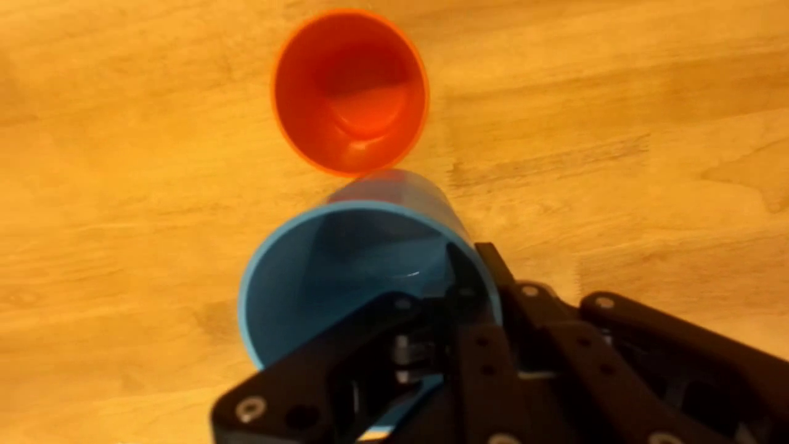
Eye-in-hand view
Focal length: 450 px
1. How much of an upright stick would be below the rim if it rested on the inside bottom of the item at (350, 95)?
2.9 inches
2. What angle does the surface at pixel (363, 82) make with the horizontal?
6°
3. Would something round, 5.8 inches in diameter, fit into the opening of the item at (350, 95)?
no
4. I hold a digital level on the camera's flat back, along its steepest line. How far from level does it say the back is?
19°
